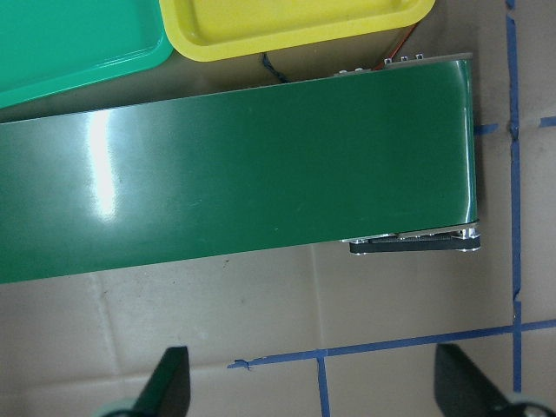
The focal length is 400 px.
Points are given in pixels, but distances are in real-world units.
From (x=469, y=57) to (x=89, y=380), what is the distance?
0.545 m

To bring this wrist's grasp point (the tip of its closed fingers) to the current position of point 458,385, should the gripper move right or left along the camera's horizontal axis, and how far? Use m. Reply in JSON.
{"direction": "right", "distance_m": 0.044}

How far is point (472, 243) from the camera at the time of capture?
15.35 inches

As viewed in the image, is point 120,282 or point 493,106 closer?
point 493,106

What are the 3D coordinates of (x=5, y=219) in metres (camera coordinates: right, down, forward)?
(-0.259, 0.013, 0.373)

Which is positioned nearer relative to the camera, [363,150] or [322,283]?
[363,150]

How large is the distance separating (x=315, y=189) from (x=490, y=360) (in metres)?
0.327

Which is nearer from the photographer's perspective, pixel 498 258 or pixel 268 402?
pixel 498 258

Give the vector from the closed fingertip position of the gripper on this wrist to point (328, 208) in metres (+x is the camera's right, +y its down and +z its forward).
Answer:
(0.032, -0.058, 0.216)

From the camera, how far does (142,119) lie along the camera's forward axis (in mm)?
358

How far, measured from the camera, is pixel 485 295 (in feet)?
1.557

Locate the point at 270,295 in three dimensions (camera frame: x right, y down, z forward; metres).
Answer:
(-0.015, 0.105, 0.470)

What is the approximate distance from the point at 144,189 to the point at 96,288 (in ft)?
0.557

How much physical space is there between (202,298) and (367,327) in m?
0.198

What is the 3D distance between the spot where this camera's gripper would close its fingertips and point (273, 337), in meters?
0.336

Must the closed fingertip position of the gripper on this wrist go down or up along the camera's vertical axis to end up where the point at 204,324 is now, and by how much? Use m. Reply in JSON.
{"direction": "down", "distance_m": 0.080}

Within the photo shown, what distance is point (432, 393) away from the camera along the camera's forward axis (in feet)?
1.634

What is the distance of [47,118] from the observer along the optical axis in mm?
356

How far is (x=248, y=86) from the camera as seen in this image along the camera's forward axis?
1.392 ft

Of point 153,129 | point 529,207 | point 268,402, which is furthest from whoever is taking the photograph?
point 268,402

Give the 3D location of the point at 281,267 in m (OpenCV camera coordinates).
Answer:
(-0.002, 0.071, 0.463)

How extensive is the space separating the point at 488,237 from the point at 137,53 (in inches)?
17.10

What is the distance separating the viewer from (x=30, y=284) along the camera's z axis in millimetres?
462

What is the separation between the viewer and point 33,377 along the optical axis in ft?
1.593

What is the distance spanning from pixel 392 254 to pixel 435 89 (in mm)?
192

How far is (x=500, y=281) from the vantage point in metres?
0.472

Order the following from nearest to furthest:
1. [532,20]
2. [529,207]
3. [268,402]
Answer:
1. [532,20]
2. [529,207]
3. [268,402]
